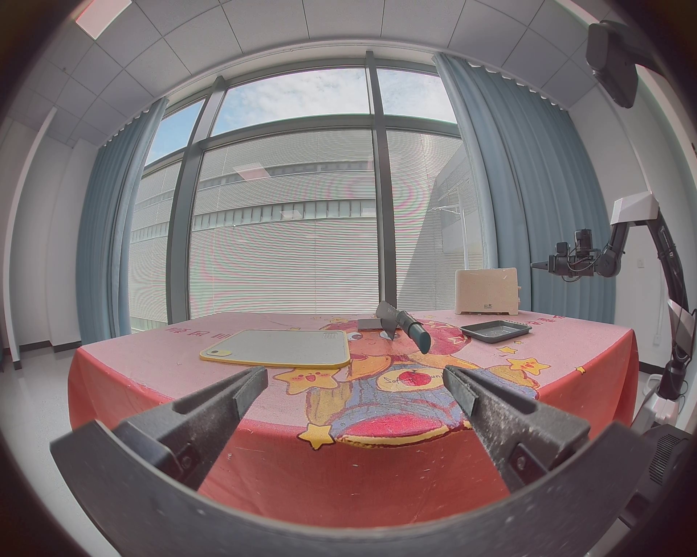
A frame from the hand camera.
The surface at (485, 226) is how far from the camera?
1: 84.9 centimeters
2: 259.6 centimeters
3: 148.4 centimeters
1
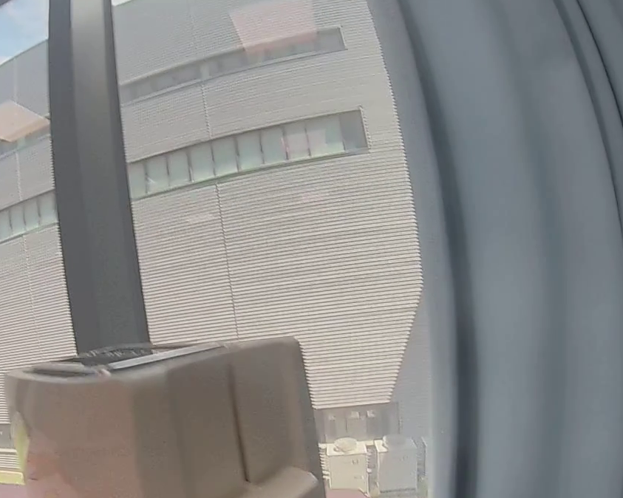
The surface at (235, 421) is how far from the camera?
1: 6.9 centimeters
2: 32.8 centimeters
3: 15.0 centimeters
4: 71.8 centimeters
3
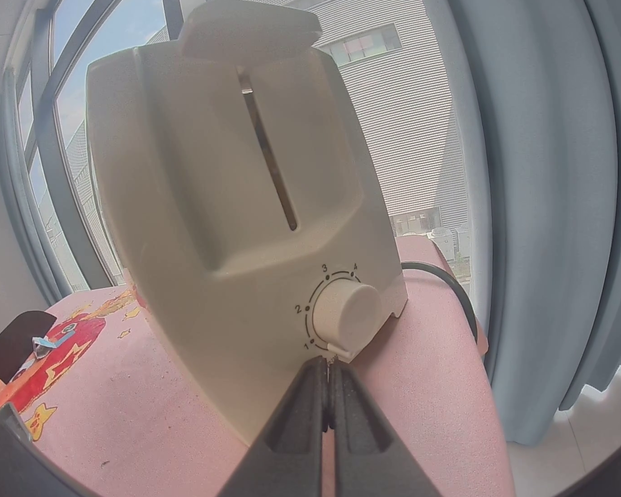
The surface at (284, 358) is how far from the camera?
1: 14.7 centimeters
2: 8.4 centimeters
2
